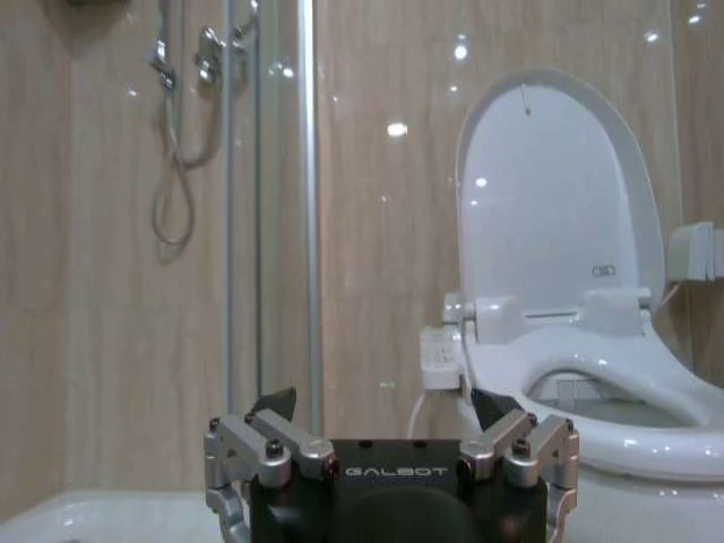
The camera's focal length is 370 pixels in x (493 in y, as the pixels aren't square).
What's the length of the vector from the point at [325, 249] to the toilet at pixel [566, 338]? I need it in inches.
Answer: Around 27.6 inches.
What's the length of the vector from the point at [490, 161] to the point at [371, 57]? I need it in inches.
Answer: Around 21.4 inches.
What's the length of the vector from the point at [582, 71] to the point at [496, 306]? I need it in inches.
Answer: Around 28.6 inches.
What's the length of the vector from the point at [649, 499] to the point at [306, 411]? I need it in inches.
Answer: Around 33.6 inches.
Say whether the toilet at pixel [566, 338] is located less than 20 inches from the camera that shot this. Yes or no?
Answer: No.
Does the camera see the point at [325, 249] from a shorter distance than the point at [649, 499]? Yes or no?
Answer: No.
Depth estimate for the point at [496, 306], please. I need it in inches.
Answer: Around 30.8 inches.
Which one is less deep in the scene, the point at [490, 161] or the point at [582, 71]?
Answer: The point at [490, 161].
